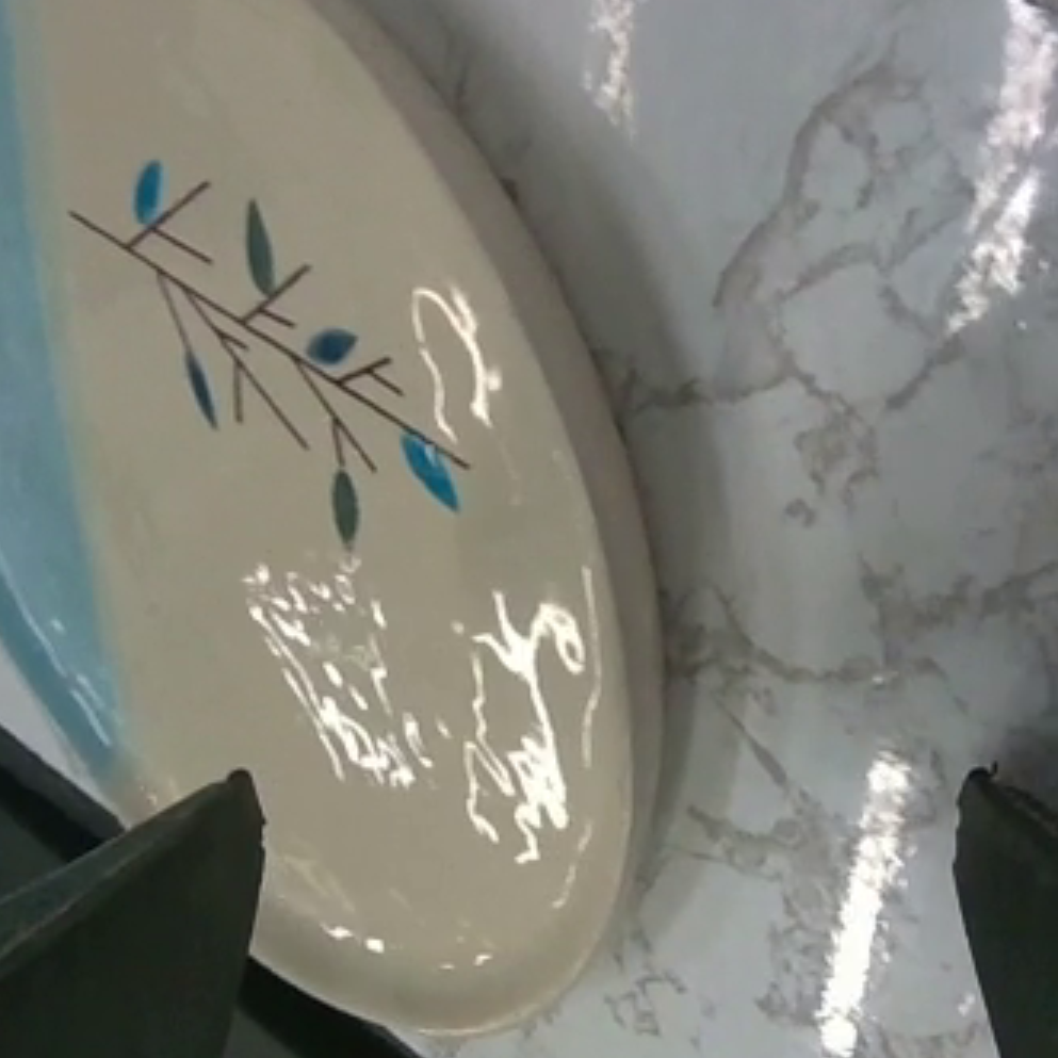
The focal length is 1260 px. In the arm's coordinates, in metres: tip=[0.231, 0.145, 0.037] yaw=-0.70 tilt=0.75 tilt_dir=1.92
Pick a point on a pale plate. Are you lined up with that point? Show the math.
Pale plate: pixel (234, 369)
Where the gripper would land, going straight down: (749, 703)
Offset right in the image ≈ -0.096 m
Offset up in the image ≈ 0.030 m
Image right, in the arm's axes = (cos(yaw), sin(yaw)) = (cos(-0.70), sin(-0.70)) = (0.765, -0.644)
Image up, in the arm's axes = (-sin(yaw), cos(yaw)) = (0.644, 0.765)
Move = offset right × image right + offset up × image up = -0.096 × (0.765, -0.644) + 0.030 × (0.644, 0.765) = (-0.054, 0.085) m
Goal = tip + move = (0.231, 0.145) + (-0.054, 0.085) = (0.177, 0.230) m
Distance to move = √((-0.054)² + 0.085²) = 0.101 m
Lined up (within 0.02 m)? 0.101 ≥ 0.02, so no
